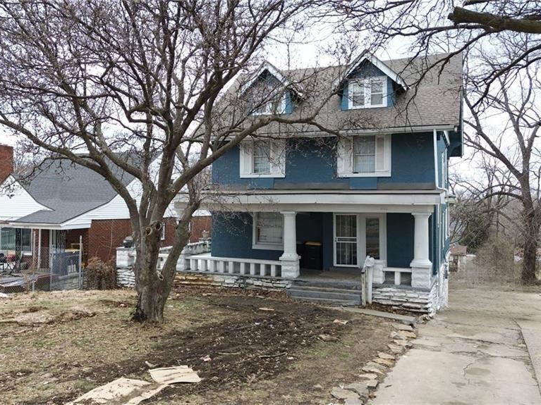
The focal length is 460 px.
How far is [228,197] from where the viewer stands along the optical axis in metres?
14.4

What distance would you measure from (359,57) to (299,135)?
16.4 ft

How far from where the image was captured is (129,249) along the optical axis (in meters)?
16.6

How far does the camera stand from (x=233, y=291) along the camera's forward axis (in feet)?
45.7

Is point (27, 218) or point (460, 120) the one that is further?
point (27, 218)

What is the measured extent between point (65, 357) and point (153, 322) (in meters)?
2.34

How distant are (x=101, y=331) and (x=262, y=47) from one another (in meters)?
6.36

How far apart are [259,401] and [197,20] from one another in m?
6.23

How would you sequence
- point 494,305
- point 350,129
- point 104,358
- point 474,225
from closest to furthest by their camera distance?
point 104,358 → point 350,129 → point 494,305 → point 474,225

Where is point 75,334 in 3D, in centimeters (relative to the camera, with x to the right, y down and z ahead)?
(-344, 232, 804)

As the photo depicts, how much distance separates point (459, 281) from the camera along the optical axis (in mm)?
33422

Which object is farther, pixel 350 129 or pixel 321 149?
pixel 321 149

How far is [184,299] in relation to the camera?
12194 mm

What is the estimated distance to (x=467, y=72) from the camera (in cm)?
811

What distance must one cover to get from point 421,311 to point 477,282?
2369 centimetres

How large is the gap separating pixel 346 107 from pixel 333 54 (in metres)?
5.20

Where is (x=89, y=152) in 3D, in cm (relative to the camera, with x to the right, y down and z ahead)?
(-361, -100, 914)

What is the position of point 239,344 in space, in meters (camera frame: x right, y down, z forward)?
(-0.52, 2.38, 7.79)

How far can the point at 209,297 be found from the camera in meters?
12.7

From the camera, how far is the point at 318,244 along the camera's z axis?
1549 centimetres

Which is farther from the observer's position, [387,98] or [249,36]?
[387,98]

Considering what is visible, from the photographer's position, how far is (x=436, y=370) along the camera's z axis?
24.3 feet

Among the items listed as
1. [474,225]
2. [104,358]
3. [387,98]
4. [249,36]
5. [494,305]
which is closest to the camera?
[104,358]
